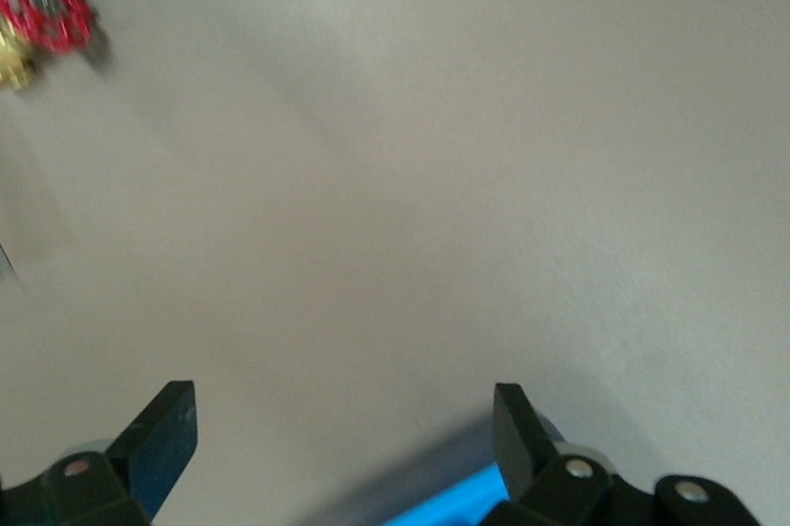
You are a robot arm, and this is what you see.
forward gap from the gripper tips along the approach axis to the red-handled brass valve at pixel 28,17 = 117 mm
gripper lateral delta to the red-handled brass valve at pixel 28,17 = left: 175 mm
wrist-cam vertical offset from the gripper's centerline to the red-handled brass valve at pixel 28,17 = up: 159 mm
